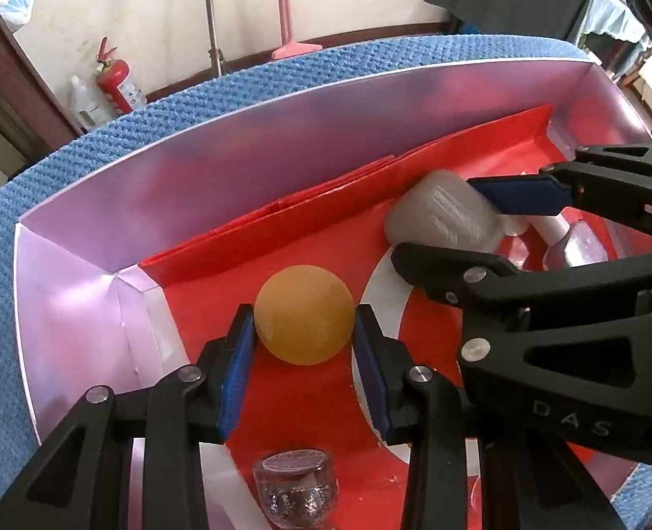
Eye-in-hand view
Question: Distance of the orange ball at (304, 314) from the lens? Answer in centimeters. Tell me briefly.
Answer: About 11.4 cm from the camera.

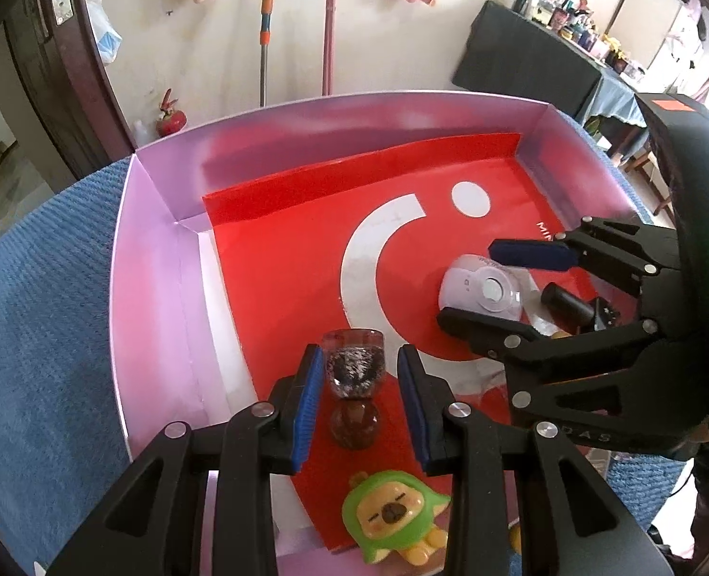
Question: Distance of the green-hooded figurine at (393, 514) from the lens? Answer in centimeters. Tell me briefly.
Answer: About 9.0 cm from the camera.

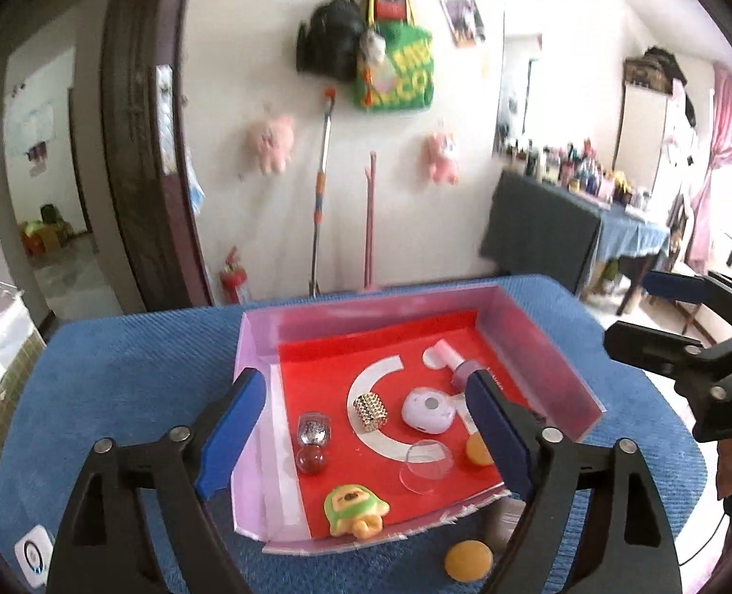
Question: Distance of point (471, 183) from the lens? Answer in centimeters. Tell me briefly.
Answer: About 138.1 cm from the camera.

